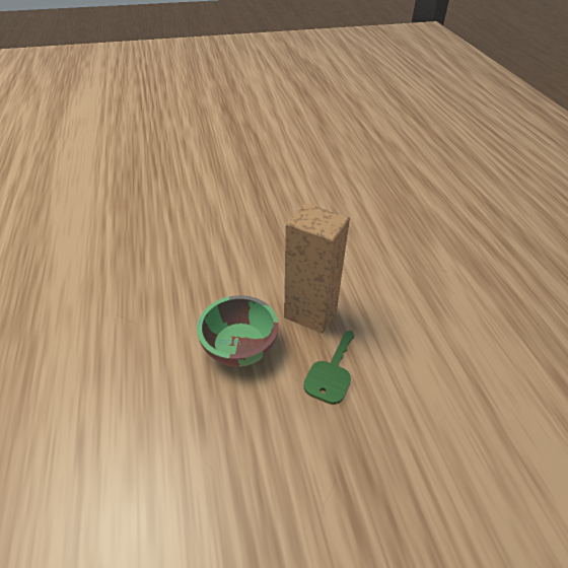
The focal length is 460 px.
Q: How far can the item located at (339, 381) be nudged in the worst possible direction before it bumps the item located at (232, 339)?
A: Approx. 27mm.
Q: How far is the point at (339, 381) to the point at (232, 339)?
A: Approx. 75mm.
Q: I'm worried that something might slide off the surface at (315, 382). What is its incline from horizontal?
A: Approx. 1 degree.
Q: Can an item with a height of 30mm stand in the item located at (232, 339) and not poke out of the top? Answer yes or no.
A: No.
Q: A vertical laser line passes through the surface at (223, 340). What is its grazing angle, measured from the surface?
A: Approx. 90 degrees.
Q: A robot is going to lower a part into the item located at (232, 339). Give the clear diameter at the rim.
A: Approx. 45mm.
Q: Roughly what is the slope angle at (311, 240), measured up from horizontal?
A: Approx. 90 degrees.
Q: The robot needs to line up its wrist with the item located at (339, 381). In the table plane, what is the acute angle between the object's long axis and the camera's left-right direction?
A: Approx. 65 degrees.
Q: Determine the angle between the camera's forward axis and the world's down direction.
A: Approx. 45 degrees.
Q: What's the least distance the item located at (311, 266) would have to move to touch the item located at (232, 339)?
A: Approx. 12mm.
